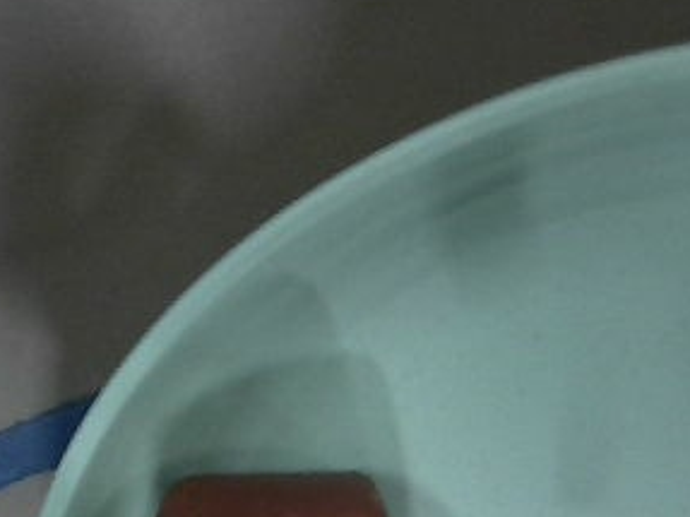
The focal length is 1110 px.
> What's the camera depth reading for the point at column 311, row 450? No need to be exact. Write numbers in words.
One hundred sixty-six millimetres.
> How do the point at column 366, row 412 and the point at column 621, row 94 compare, which is closer to the camera?
The point at column 621, row 94.
> Range to the point at column 3, row 27? No need to be exact. Write numbers in words.
One hundred forty-five millimetres.
> Quick one: depth of the point at column 342, row 284? No need to be exact. Write numbers in words.
One hundred fifty-four millimetres.
> How far is the point at column 417, row 304 from me, looking through this camera? No need to be exact. Write numbers in words.
One hundred fifty-eight millimetres.
> What's the distance between the point at column 417, row 304 and the point at column 366, row 412? No need to be exact. Write numbers in words.
Nineteen millimetres.
